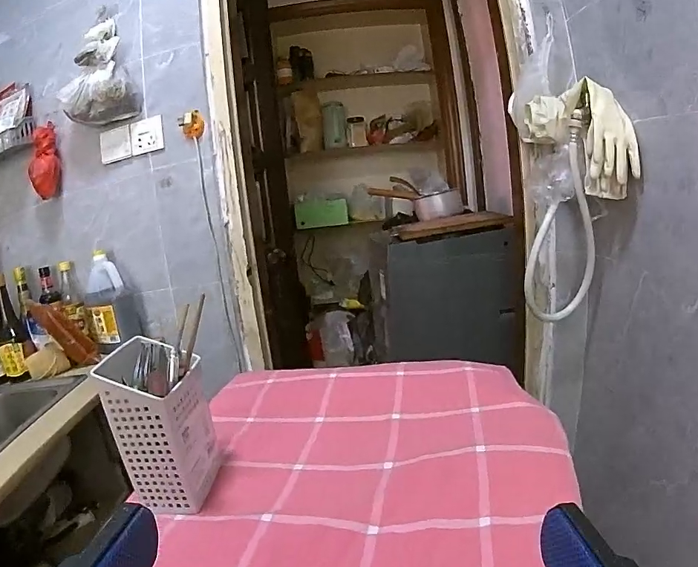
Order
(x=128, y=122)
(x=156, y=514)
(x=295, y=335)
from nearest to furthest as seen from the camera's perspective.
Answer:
(x=156, y=514)
(x=128, y=122)
(x=295, y=335)

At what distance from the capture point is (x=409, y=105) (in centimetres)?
228.3

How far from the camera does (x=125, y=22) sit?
93.4 cm

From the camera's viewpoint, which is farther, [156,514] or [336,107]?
[336,107]

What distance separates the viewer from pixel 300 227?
7.129 feet

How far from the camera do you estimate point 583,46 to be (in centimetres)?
85.7

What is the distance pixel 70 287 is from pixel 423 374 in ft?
3.097

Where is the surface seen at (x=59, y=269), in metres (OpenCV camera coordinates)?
(-0.748, -0.072, 1.023)

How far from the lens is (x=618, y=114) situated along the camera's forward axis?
73.5 centimetres

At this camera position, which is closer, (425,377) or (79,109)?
(425,377)

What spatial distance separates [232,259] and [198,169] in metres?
0.232

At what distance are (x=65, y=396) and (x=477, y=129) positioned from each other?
1961 millimetres

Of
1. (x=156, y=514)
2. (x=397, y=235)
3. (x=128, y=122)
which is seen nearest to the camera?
(x=156, y=514)

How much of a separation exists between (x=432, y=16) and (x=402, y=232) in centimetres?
135.0

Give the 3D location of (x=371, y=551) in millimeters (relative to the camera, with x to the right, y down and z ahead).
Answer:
(20, 223, 337)

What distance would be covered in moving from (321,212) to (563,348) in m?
1.393

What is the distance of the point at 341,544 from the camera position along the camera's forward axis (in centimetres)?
34.9

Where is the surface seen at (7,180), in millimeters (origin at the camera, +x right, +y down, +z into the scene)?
(-946, -348, 1006)

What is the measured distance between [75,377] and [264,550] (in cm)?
72.5

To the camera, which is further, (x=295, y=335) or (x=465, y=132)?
(x=465, y=132)

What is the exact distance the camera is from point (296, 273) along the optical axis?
1944 millimetres

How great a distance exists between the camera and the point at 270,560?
32.9 cm

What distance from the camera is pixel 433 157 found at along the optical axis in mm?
2323
